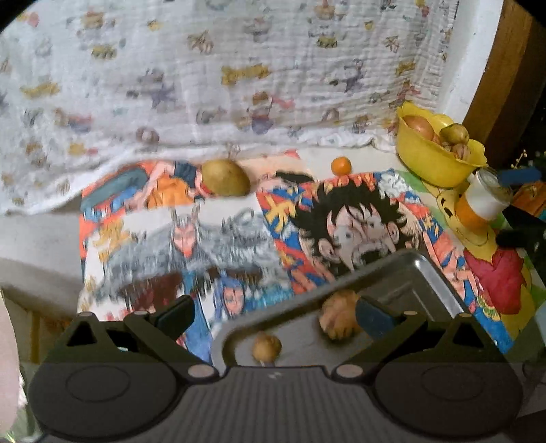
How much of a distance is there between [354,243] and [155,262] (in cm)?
25.6

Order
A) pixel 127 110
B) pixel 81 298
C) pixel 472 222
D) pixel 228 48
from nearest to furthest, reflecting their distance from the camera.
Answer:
pixel 81 298
pixel 228 48
pixel 127 110
pixel 472 222

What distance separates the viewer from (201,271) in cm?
28.1

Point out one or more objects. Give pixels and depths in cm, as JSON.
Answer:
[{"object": "yellow plastic bowl", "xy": [433, 164], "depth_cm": 37.3}]

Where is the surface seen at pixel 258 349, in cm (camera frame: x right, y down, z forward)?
(-1.6, 10.5, 21.7)

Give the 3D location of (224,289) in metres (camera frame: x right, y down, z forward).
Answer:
(-0.055, 0.058, 0.268)

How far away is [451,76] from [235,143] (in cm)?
53.3

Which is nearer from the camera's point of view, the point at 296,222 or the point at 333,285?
the point at 333,285

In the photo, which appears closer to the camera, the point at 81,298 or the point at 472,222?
the point at 81,298

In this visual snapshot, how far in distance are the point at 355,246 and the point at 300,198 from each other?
108mm

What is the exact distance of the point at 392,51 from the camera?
31.7 centimetres

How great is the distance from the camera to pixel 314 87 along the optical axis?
0.353 m

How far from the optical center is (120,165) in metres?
0.336

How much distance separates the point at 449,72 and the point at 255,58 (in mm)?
458

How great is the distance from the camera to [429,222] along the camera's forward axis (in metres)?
0.349

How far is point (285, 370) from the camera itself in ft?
0.198

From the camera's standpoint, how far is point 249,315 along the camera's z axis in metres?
0.248

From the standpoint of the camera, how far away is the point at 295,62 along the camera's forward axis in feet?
1.010
